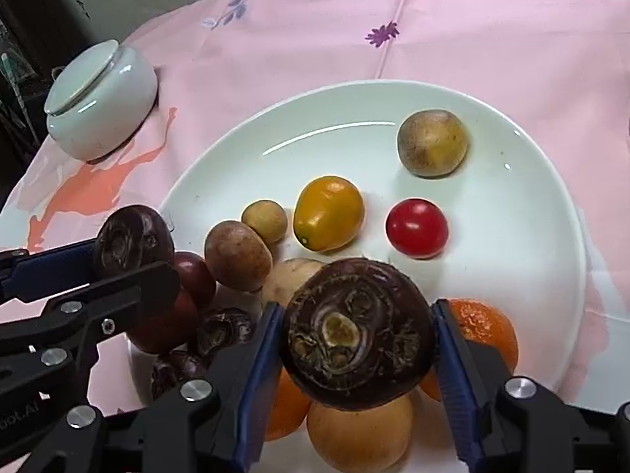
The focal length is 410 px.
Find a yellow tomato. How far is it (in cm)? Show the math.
Location: (329, 213)
Opposite edges: (296, 205), (362, 224)
Size in the image = √((362 - 296)² + (224 - 205)²) = 69 px
Real size ≈ 3.7 cm
Depth = focal length · real size / size in the image = 410 · 3.7 / 69 = 22.0 cm
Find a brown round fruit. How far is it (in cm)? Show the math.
Location: (431, 142)
Opposite edges: (397, 144), (470, 144)
Size in the image = 470 - 397 = 73 px
Real size ≈ 4.3 cm
Depth = focal length · real size / size in the image = 410 · 4.3 / 73 = 24.2 cm
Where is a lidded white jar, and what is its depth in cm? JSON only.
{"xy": [100, 99], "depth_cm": 33.4}
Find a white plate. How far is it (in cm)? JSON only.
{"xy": [525, 225], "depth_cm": 20.3}
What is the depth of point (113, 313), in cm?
10.6
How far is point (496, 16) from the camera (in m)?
0.31
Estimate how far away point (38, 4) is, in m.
0.92
